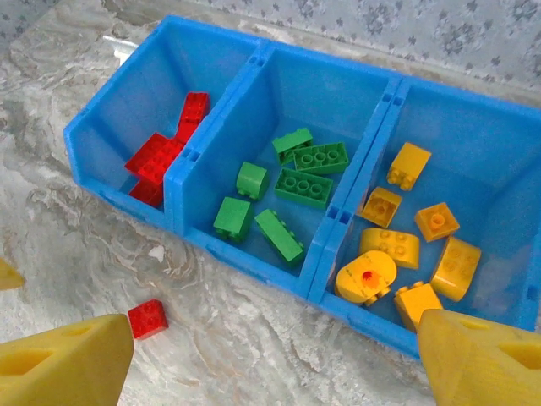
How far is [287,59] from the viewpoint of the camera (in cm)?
37.3

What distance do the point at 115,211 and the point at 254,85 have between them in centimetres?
24.6

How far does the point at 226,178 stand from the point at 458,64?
1.261 ft

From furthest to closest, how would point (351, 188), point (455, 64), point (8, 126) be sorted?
point (8, 126)
point (455, 64)
point (351, 188)

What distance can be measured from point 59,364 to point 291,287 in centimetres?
25.4

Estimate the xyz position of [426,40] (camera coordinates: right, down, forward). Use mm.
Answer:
(225, -237, 475)

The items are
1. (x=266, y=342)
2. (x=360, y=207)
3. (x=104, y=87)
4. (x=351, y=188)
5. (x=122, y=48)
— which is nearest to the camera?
(x=351, y=188)

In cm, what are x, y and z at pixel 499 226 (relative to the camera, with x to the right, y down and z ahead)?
(22.9, 2.3, 33.0)

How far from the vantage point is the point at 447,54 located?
1.565 ft

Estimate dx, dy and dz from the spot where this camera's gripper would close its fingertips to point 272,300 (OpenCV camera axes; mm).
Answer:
(0, 71, 268)

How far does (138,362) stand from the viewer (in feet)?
1.143

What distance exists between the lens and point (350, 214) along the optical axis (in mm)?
275

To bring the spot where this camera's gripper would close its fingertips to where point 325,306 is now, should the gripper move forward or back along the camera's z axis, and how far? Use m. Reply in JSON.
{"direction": "forward", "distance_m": 0.204}

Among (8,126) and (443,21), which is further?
(8,126)

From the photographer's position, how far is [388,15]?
474mm

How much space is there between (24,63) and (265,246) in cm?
57.3

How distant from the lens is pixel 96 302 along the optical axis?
1.256ft

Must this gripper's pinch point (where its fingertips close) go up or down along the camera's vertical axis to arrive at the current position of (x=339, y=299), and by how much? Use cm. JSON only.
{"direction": "down", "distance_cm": 5.2}

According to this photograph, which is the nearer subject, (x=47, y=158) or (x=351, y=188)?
(x=351, y=188)

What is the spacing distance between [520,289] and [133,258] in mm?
390

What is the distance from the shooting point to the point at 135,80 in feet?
1.326

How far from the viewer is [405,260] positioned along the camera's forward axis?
1.105ft

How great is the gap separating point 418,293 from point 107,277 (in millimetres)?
348

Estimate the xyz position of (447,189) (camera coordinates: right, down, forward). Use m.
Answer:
(0.208, -0.017, 0.389)

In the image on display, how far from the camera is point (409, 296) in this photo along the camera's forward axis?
31.4cm

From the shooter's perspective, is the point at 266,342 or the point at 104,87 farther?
the point at 104,87

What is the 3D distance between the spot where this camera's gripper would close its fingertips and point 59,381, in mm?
52
